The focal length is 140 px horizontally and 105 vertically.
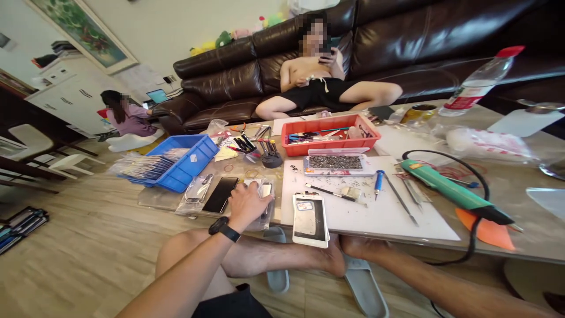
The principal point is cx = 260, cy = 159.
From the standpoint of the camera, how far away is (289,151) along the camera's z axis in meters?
0.502

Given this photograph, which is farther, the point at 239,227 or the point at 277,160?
the point at 277,160

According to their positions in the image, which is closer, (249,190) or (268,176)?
(249,190)

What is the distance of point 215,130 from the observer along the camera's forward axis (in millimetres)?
836

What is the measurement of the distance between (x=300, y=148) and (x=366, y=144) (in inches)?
7.81

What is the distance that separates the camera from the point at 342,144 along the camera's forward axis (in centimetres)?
45.0

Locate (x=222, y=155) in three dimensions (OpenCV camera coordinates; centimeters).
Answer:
(-18.0, -2.5, 65.9)

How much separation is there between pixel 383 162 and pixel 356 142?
104 mm

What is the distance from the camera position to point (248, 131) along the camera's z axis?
0.726 metres

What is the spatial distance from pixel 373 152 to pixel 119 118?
2.280m

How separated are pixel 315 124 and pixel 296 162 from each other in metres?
0.251

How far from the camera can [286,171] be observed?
1.558ft

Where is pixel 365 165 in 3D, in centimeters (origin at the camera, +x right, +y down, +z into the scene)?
(30.9, 2.3, 40.0)

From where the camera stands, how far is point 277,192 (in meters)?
0.428

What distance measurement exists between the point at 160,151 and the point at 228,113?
2.459 feet

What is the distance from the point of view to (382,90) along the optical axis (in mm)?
670

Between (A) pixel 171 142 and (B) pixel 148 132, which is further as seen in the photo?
(B) pixel 148 132

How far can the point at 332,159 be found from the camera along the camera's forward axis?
0.440 metres

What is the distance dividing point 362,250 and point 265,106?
971 mm

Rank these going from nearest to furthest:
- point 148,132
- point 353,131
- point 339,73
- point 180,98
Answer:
point 353,131, point 339,73, point 180,98, point 148,132

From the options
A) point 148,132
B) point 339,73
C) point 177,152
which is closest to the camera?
point 177,152

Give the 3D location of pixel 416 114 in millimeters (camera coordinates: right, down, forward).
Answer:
(520, -194, 454)

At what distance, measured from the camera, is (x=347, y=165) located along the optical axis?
1.356ft
